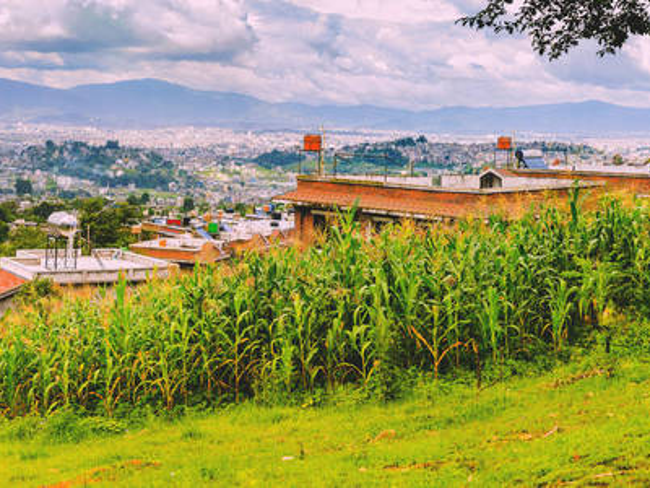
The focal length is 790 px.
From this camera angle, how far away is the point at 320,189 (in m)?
23.8

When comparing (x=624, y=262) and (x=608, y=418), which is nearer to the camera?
(x=608, y=418)

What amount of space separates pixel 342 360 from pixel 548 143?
69210 mm

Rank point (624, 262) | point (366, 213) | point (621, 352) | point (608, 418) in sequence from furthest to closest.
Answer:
point (366, 213) > point (624, 262) > point (621, 352) > point (608, 418)

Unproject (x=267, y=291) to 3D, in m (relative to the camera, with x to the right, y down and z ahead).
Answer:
(-0.66, 0.55, 8.95)

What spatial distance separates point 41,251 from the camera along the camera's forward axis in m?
36.6

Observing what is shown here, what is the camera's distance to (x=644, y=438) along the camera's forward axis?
508 centimetres

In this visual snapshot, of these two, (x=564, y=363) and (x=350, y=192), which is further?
(x=350, y=192)

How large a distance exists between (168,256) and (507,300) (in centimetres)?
3498

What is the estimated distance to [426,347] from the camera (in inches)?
337

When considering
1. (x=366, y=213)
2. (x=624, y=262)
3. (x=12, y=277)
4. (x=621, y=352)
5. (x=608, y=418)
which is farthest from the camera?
(x=12, y=277)

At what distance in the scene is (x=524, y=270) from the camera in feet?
30.2

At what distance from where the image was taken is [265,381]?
27.0 ft

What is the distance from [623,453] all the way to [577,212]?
19.8 ft

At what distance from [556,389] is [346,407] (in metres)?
1.94

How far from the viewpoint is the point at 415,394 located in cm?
775

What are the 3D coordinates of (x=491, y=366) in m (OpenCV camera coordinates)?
(1.71, 1.26, 8.23)

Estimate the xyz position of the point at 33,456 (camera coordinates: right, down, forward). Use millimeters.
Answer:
(-2670, 1944, 7072)

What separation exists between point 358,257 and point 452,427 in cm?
304

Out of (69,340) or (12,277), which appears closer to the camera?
(69,340)

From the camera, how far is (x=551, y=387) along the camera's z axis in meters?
7.41

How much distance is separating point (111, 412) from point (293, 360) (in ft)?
6.58

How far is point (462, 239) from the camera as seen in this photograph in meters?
9.87
